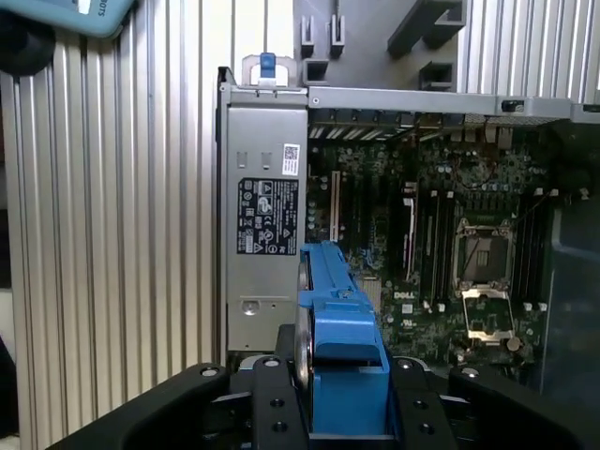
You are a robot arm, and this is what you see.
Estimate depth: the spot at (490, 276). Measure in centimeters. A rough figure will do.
Its depth is about 48 cm.
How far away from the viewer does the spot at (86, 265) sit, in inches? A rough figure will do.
Close to 18 in.
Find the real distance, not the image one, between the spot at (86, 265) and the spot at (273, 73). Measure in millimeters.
They're about 346 mm apart.
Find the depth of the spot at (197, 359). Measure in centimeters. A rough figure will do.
That's 48 cm.
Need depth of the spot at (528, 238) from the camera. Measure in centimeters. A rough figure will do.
Its depth is about 48 cm.
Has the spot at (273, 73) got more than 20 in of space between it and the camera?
No
